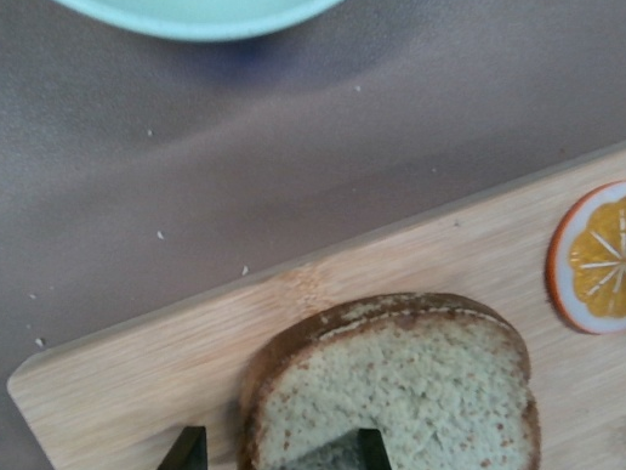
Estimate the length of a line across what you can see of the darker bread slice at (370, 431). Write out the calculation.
Actual size ≈ 10.4 cm
Endpoints: (239, 452), (534, 406)
Size in pixels = √((534 - 239)² + (452 - 406)²) = 299 px
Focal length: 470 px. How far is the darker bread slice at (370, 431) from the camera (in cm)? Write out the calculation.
Depth = focal length · actual size / size in pixels = 470 · 10.4 / 299 = 16.3 cm
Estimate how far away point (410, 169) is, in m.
0.169
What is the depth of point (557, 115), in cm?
17.6
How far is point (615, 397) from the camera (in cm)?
19.6
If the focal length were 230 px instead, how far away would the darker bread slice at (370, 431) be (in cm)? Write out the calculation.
Depth = focal length · actual size / size in pixels = 230 · 10.4 / 299 = 8.0 cm
